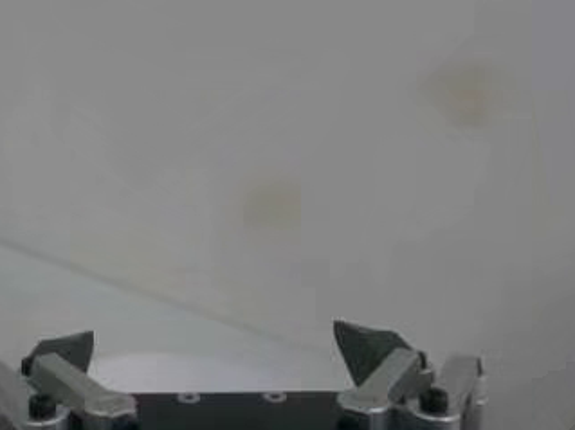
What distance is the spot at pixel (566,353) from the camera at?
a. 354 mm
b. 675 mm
b
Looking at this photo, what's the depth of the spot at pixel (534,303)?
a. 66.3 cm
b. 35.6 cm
a
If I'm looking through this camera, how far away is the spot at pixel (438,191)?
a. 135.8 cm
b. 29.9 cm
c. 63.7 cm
c
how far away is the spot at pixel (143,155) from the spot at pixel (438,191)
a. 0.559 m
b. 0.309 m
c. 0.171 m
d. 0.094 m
b
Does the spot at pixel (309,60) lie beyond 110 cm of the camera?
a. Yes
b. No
b
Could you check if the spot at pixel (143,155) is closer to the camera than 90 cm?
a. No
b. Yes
b
